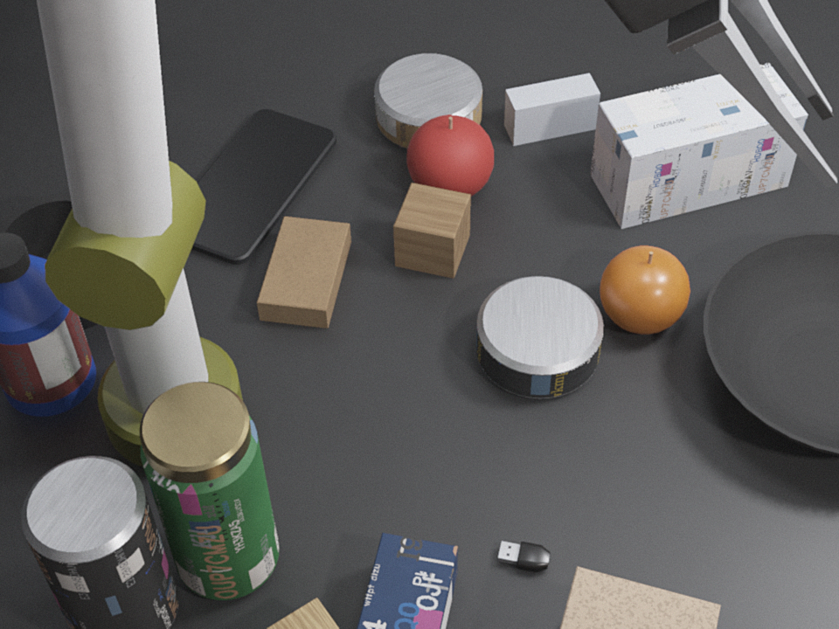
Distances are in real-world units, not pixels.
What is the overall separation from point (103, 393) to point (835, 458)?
476 millimetres

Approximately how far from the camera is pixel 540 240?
3.257 feet

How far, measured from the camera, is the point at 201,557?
0.766 m

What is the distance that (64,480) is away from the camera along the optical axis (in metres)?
0.724

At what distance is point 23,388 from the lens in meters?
0.875

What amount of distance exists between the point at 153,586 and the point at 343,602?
11.9cm

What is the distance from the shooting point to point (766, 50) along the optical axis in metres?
1.125

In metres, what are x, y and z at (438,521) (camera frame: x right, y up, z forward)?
(0.012, -0.131, 0.843)

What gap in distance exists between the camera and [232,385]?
87.1cm

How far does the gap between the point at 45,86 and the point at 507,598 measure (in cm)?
59.5

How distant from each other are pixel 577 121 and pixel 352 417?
32.1cm

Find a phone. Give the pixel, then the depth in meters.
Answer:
(258, 182), 1.025 meters

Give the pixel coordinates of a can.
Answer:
(100, 546)

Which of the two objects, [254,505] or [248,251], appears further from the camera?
[248,251]

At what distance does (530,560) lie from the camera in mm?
815

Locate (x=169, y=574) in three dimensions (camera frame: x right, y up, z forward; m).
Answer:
(-0.146, -0.151, 0.779)

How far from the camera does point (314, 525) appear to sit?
843mm

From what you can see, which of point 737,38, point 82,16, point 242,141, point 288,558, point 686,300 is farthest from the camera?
point 242,141

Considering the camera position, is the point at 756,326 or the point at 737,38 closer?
the point at 737,38
